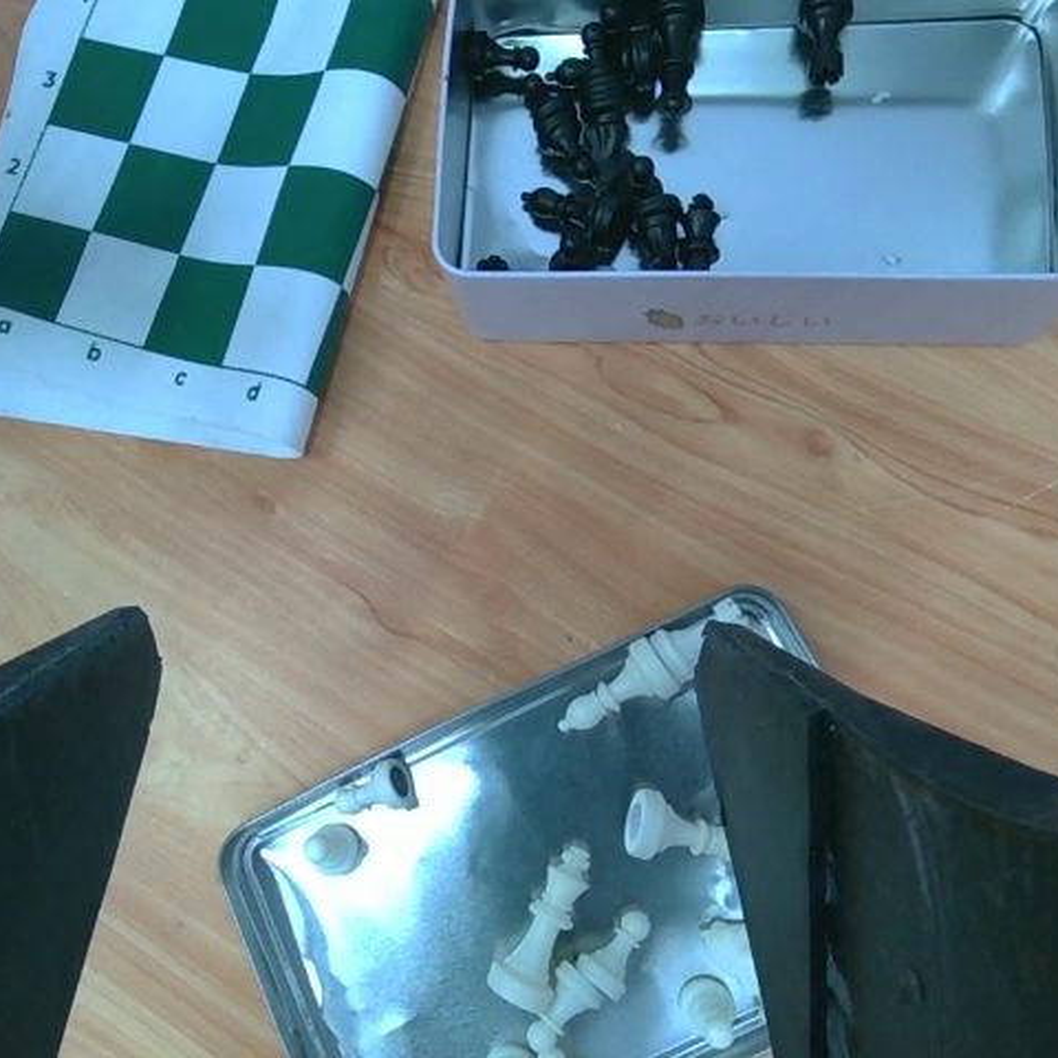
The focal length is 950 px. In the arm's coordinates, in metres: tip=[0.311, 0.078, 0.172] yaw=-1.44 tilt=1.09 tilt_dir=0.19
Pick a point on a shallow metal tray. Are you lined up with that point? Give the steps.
Shallow metal tray: pixel (375, 942)
Where the gripper would land if lowered straight down: (503, 680)
Gap right in the picture: about -0.041 m
Gap up in the picture: about -0.079 m
Picture right, in the arm's axes = (cos(yaw), sin(yaw)) = (cos(-1.44), sin(-1.44)) = (0.130, -0.991)
Picture up, in the arm's axes = (-sin(yaw), cos(yaw)) = (0.991, 0.130)
Move = gap right * picture right + gap up * picture up = -0.041 * (0.130, -0.991) + (-0.079) * (0.991, 0.130) = (-0.084, 0.030) m
New position = tip + move = (0.311, 0.078) + (-0.084, 0.030) = (0.227, 0.108) m
Length of the move = sqrt((-0.084)^2 + 0.030^2) = 0.089 m
Lined up (within 0.02 m)? 0.089 >= 0.02, so no
